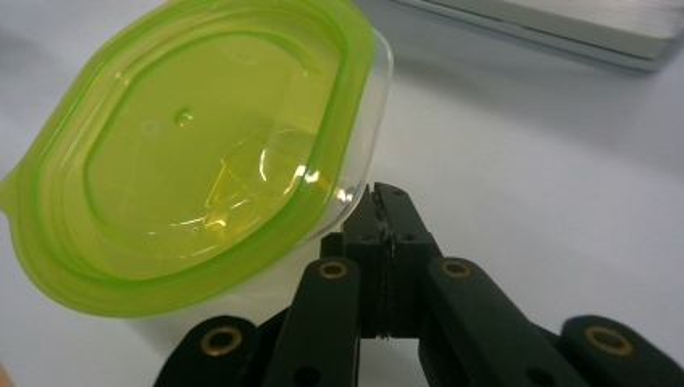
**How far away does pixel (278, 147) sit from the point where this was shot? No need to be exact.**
0.15 m

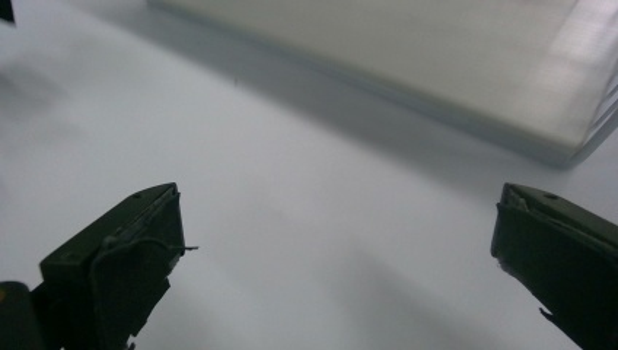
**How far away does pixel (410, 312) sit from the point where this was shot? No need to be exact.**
0.13 m

